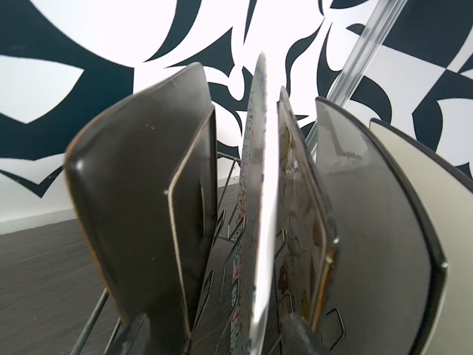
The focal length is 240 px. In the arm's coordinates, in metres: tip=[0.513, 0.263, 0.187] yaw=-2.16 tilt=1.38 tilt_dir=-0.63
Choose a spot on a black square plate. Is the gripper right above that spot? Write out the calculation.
Black square plate: pixel (134, 195)
Going straight down, the gripper lands: below the picture
Gap right in the picture ≈ -0.041 m
Gap up in the picture ≈ 0.032 m
Picture right, in the arm's axes = (cos(yaw), sin(yaw)) = (cos(-2.16), sin(-2.16)) = (-0.556, -0.831)
Picture up, in the arm's axes = (-sin(yaw), cos(yaw)) = (0.831, -0.556)
Move = gap right * picture right + gap up * picture up = -0.041 * (-0.556, -0.831) + 0.032 * (0.831, -0.556) = (0.049, 0.016) m
Target = tip + move = (0.513, 0.263) + (0.049, 0.016) = (0.562, 0.279) m
Length of the move = sqrt(0.049^2 + 0.016^2) = 0.052 m
Lined up (within 0.02 m)? 0.052 >= 0.02, so no
